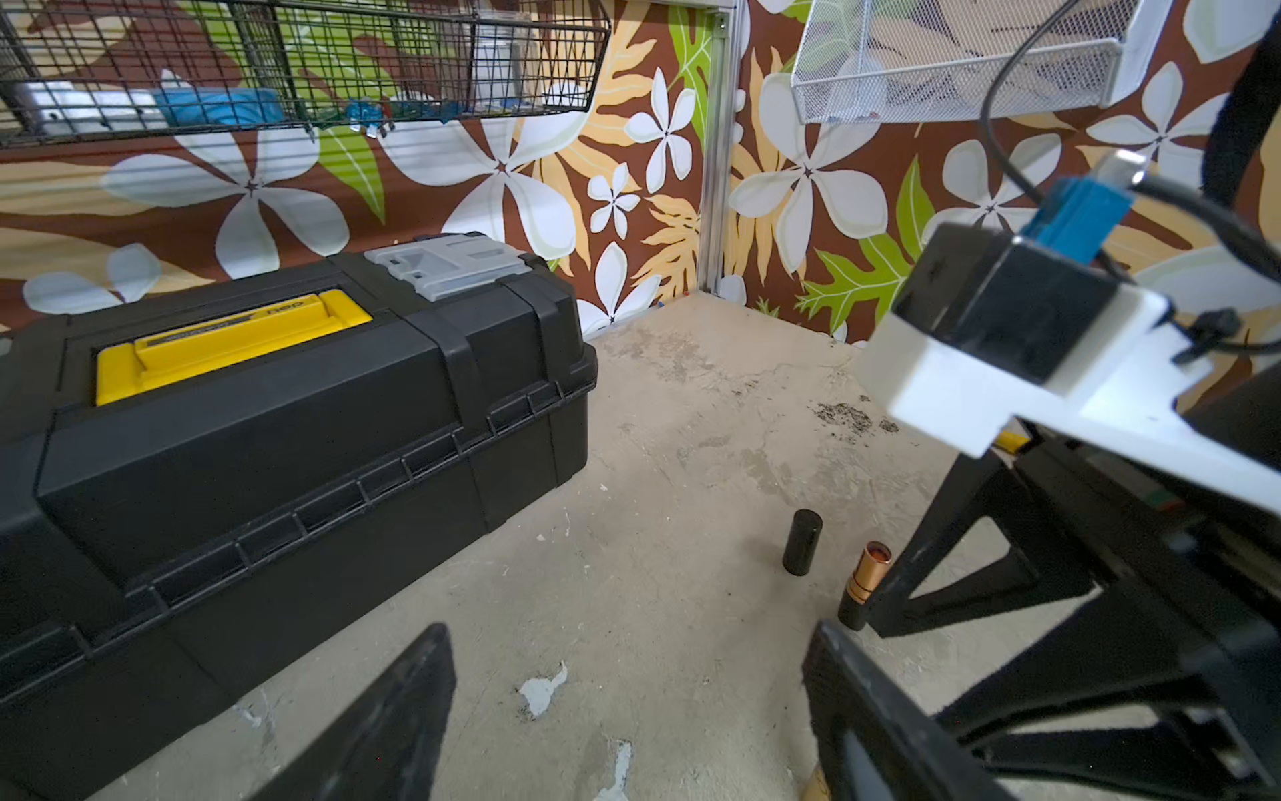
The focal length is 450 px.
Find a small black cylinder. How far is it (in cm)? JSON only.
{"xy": [807, 524], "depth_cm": 31.7}
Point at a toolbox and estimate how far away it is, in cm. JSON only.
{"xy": [264, 440], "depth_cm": 22.7}
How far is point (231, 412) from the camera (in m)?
0.22
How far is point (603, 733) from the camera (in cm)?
25.8
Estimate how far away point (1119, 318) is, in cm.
9.7
